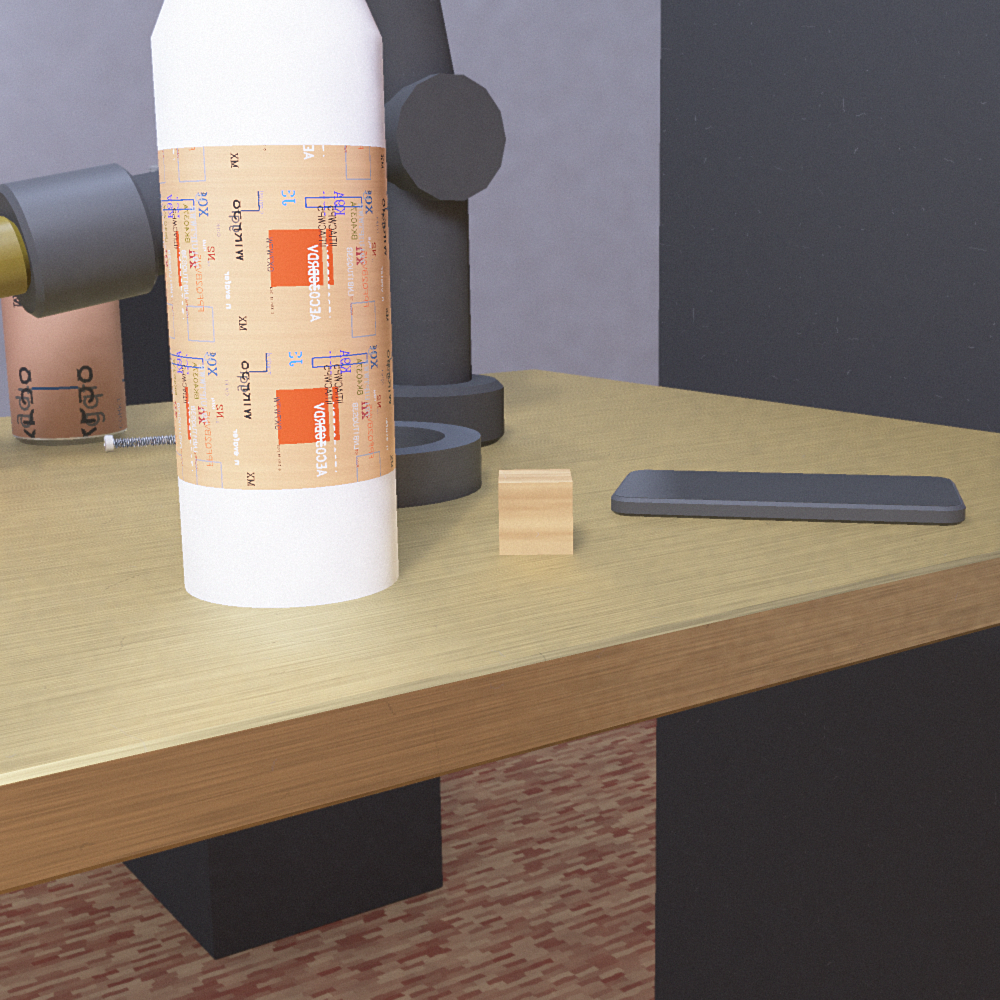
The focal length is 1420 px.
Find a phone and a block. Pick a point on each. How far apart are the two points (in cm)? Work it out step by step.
Phone: at (790, 497), depth ≈ 60.1 cm
Block: at (535, 512), depth ≈ 53.9 cm
Offset across the image ≈ 10.9 cm
Depth offset = 60.1 − 53.9 = 6.2 cm
Distance = √(offset across the image² + depth offset²) = √(10.9² + 6.2²) = 12.5 cm
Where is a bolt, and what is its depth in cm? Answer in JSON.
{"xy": [144, 442], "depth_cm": 80.1}
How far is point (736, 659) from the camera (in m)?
0.465
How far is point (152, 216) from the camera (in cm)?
69.5
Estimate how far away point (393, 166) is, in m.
0.753
